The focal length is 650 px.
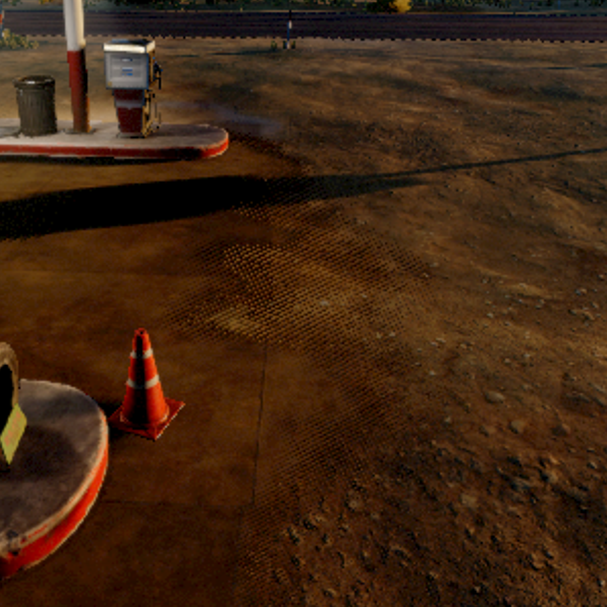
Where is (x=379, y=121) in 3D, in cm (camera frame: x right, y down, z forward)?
(146, -350, 1201)

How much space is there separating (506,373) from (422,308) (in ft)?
3.63

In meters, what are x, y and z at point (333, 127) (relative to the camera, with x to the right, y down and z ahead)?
(0.55, -3.31, 11.72)

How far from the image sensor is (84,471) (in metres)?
4.15

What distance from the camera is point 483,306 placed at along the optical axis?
21.2 ft

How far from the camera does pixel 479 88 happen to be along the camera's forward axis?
1426 centimetres

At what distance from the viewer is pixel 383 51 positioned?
691 inches

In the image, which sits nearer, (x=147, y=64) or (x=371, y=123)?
(x=147, y=64)

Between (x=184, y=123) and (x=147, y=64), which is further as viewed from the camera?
(x=184, y=123)

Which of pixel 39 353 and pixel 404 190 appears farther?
pixel 404 190

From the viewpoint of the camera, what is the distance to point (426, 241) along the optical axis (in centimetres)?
764

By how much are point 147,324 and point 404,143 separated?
6.53 metres

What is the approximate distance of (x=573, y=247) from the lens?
7575 mm

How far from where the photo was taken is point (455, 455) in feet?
15.5

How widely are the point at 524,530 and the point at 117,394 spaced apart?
2881 millimetres

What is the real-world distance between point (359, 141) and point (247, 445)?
24.5 feet

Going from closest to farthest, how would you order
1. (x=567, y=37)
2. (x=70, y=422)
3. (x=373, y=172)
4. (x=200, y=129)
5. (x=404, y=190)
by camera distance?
(x=70, y=422) < (x=404, y=190) < (x=373, y=172) < (x=200, y=129) < (x=567, y=37)

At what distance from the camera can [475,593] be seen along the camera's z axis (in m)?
3.88

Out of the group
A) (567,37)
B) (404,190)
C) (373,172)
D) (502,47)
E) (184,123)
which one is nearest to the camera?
(404,190)

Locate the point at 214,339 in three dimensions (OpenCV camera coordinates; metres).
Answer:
(-0.77, 0.25, 5.77)

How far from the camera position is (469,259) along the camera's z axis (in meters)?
7.30

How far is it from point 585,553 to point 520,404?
1259mm

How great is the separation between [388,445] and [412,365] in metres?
0.95
